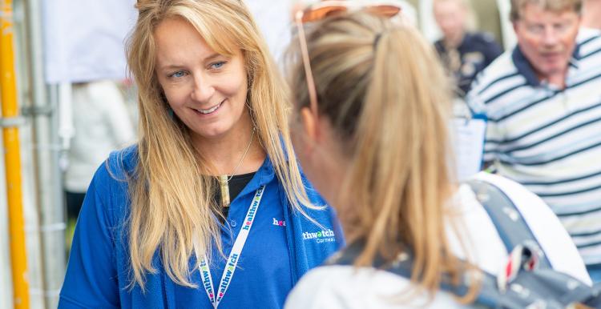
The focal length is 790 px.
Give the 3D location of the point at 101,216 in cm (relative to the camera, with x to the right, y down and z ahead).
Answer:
(-56, 17, 220)

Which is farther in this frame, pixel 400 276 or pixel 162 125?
pixel 162 125

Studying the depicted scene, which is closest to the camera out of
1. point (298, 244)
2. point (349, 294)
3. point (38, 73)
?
point (349, 294)

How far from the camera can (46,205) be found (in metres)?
3.44

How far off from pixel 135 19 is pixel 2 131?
2.75ft

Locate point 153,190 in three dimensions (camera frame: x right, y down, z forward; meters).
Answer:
(-0.41, 0.10, 2.21)

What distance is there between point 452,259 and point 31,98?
100 inches

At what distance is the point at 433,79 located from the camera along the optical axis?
134 centimetres

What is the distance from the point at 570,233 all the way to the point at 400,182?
258 centimetres

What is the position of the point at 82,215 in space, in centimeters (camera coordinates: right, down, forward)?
(-62, 18, 225)

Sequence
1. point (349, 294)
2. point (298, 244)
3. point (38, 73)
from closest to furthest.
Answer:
1. point (349, 294)
2. point (298, 244)
3. point (38, 73)

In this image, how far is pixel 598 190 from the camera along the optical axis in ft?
11.7

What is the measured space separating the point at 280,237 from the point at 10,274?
1.71 metres

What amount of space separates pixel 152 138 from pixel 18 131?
0.97 m

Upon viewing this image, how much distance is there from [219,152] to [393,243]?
1138mm

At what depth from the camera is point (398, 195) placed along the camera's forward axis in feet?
4.28

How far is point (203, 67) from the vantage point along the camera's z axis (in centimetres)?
217

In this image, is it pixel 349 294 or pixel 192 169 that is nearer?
pixel 349 294

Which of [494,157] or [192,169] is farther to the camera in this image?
[494,157]

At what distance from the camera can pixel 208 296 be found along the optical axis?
2.13 m

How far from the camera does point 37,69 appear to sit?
329 cm

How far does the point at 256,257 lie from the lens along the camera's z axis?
7.06 ft

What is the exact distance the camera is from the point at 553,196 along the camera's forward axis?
3643mm
